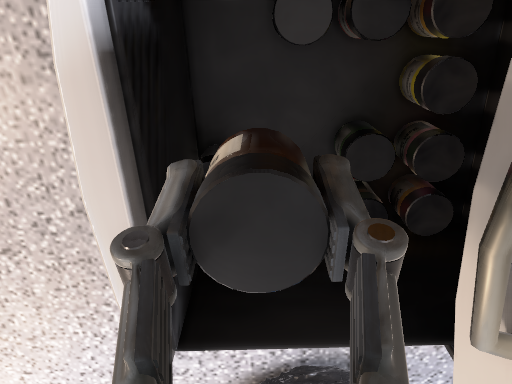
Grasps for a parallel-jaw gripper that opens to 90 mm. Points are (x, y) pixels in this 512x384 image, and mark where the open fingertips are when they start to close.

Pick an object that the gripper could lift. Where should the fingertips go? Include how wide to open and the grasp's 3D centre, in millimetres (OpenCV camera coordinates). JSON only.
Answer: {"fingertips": [[386, 96], [481, 74]], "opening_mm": 84, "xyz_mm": [159, -96, 320]}

